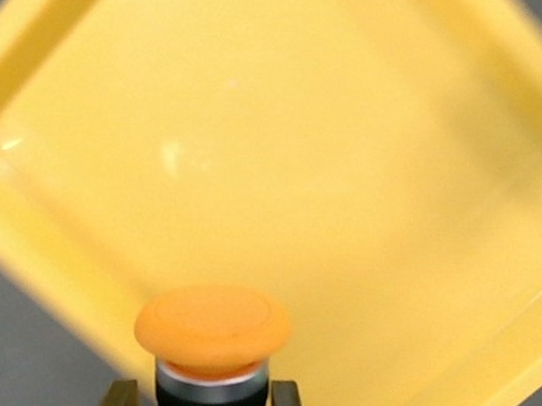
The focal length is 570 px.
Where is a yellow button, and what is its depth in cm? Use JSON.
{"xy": [213, 331], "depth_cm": 14.0}
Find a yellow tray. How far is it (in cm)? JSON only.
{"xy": [259, 77], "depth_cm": 29.7}
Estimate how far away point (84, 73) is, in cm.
29.8
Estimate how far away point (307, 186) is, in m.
0.311
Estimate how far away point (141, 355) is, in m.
0.307
